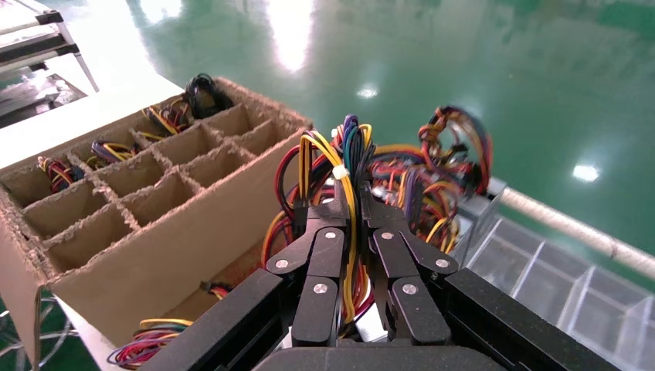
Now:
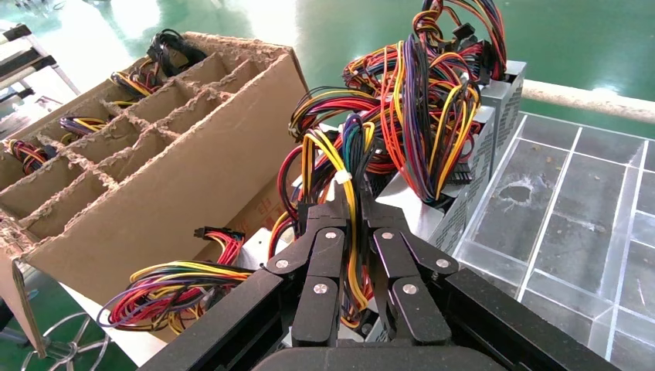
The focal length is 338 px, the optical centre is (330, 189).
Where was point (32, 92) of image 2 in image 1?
[44, 67]
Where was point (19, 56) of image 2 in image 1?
[45, 40]
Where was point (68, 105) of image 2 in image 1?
[99, 129]
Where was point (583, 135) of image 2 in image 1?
[544, 249]
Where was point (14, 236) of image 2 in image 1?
[40, 260]
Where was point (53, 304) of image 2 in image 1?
hidden
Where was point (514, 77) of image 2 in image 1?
[493, 197]
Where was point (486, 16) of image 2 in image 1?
[479, 145]
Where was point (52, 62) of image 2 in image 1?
[76, 51]
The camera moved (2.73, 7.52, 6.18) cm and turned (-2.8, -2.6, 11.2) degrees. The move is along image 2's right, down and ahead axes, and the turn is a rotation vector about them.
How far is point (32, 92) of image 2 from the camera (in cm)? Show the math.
In image 1: (44, 67)
Lens distortion: small
Without the rotation = (44, 67) rotated by (2.8, 2.6, -11.2) degrees = (46, 109)
Shift in y = 109 − 92 = 17 px
Pixels from centre = 109 − 189 = -80 px
Depth = (focal length × move down − pixels from centre × move ahead) ÷ shift = (338 × 7.52 − (-80) × 6.18) ÷ 17 = (2541.76 − (-494.4)) ÷ 17 = 3036.16 ÷ 17 = 178.6 cm
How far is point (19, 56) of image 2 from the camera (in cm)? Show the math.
In image 1: (45, 40)
Lens distortion: small
Without the rotation = (45, 40) rotated by (2.8, 2.6, -11.2) degrees = (41, 82)
Shift in y = 82 − 56 = 26 px
Pixels from centre = 82 − 189 = -107 px
Depth = (focal length × move down − pixels from centre × move ahead) ÷ shift = (338 × 7.52 − (-107) × 6.18) ÷ 26 = (2541.76 − (-661.26)) ÷ 26 = 3203.02 ÷ 26 = 123.2 cm
